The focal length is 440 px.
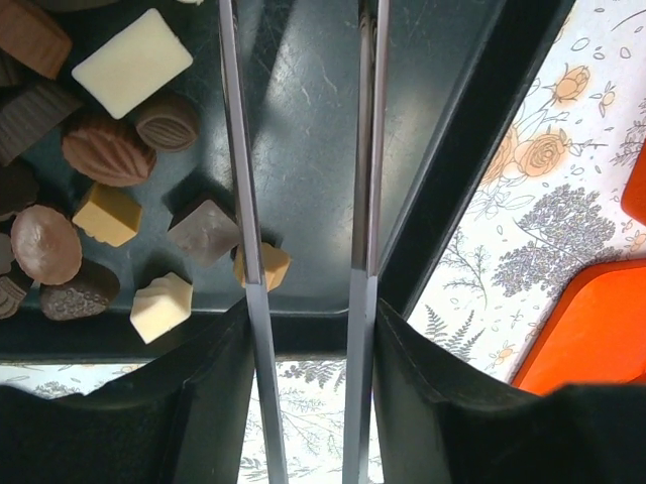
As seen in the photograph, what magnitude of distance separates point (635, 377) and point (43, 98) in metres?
0.56

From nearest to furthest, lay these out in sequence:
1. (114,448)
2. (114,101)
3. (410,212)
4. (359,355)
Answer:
(114,448) → (359,355) → (114,101) → (410,212)

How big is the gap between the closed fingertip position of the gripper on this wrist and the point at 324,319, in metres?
0.12

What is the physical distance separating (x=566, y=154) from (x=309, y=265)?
163 mm

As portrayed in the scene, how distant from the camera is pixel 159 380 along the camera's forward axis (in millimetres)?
77

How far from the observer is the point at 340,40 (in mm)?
181

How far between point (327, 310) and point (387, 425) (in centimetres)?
16.8

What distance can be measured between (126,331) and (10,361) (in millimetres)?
50

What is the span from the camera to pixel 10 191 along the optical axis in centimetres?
16.1

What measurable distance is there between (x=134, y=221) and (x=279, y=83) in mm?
85

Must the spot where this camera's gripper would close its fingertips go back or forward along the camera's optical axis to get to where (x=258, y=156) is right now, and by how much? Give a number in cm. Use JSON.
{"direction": "forward", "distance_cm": 5.1}

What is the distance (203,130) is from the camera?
0.19 metres

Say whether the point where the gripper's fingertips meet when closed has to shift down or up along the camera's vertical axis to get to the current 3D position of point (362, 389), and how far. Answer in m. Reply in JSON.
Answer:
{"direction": "down", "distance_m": 0.022}

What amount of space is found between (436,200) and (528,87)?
67 millimetres

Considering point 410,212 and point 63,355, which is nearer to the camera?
point 63,355

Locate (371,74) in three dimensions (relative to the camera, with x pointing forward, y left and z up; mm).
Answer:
(126, -14, 49)

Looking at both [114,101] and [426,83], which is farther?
[426,83]

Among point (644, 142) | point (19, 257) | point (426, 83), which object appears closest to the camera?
point (19, 257)

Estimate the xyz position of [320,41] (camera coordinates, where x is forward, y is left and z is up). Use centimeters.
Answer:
(17.9, 0.1, 8.2)

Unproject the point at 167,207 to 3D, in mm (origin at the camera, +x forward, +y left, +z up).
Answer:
(202, 73, 16)

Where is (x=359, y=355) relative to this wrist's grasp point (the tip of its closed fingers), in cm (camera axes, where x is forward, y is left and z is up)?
(-2.6, -1.4, -1.2)

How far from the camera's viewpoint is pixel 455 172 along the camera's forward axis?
0.719ft

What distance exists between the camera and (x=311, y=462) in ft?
1.23

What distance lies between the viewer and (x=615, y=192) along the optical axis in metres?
0.28

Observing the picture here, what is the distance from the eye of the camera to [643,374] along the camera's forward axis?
0.46m

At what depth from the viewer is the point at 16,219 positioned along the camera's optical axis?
0.17 metres

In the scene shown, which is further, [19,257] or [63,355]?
[63,355]
